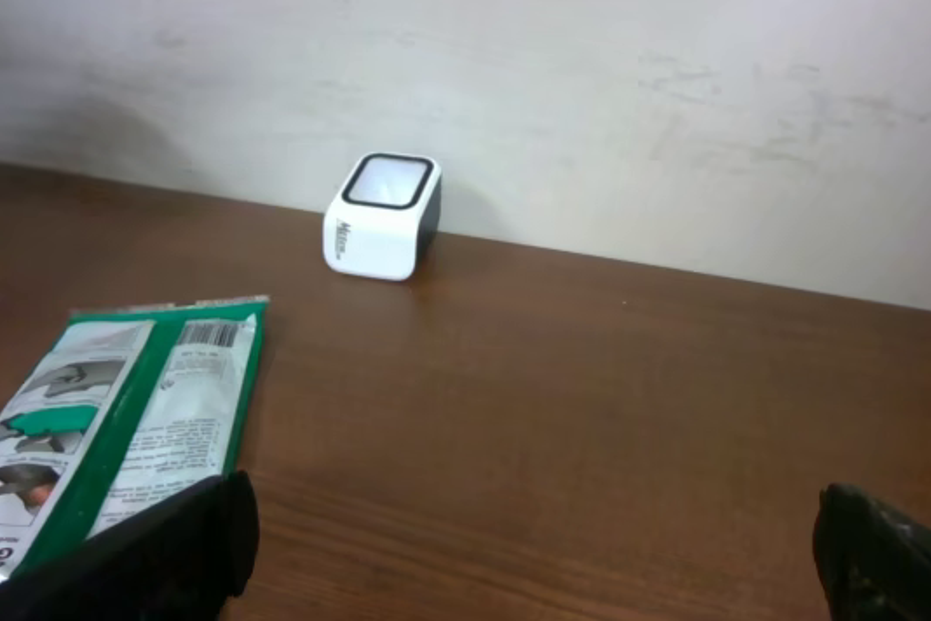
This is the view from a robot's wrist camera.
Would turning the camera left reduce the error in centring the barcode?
Yes.
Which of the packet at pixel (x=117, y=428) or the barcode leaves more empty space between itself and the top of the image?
The packet.
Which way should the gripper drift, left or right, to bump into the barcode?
Left.
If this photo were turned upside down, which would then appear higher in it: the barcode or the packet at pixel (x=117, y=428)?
The packet.
